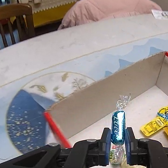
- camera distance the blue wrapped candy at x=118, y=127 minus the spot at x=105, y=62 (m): -0.344
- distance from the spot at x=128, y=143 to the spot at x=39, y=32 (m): 2.030
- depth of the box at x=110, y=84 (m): 0.306
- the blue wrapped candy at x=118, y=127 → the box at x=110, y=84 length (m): 0.170
